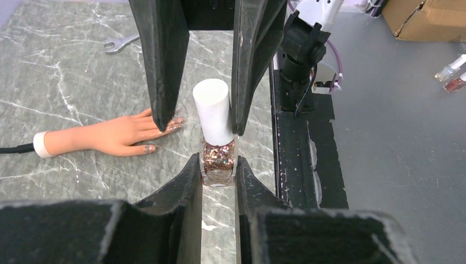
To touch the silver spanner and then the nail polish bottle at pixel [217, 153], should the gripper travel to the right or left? Right.
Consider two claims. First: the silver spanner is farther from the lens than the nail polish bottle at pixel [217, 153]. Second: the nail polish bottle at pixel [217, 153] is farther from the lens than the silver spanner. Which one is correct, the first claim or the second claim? The first claim.
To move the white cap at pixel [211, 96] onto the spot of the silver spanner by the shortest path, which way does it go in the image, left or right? Left.
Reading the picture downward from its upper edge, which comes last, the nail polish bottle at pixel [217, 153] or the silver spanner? The nail polish bottle.
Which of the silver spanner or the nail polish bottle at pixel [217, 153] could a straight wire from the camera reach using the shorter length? The nail polish bottle.
